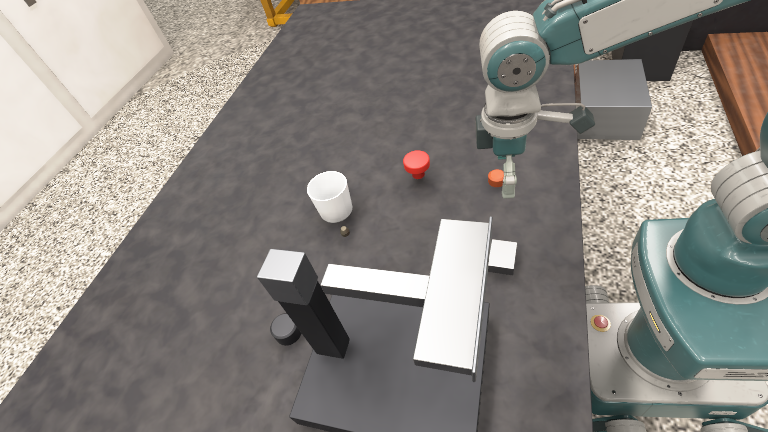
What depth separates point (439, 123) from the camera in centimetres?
112.0

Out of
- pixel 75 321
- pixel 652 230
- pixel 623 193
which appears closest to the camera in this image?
pixel 652 230

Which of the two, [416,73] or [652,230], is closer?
[652,230]

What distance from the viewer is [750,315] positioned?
2.276 ft

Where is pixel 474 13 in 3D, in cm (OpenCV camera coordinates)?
(31.1, -69.5, 146.6)

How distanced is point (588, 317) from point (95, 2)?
3.58 meters

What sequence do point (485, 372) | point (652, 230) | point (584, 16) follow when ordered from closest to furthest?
point (584, 16)
point (485, 372)
point (652, 230)

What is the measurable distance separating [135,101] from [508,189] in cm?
346.5

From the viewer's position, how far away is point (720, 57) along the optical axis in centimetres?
224.8

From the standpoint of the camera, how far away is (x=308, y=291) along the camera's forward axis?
55.1cm

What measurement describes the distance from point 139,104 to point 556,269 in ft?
11.06

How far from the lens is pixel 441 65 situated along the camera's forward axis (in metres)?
1.29

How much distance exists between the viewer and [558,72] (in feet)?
3.85

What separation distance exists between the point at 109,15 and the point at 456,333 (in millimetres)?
3678

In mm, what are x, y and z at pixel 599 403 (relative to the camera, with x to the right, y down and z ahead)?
(511, 444, 1011)

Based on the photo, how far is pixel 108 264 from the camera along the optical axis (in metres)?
1.00

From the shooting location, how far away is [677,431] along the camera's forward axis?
1.31 m

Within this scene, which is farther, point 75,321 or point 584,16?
point 75,321

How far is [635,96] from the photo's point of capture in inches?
79.52

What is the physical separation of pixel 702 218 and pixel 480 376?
0.46 meters

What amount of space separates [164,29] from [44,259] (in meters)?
2.68

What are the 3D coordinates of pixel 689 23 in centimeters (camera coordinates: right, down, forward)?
(150.7, -95.0, 210.5)

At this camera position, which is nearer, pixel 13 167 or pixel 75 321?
pixel 75 321
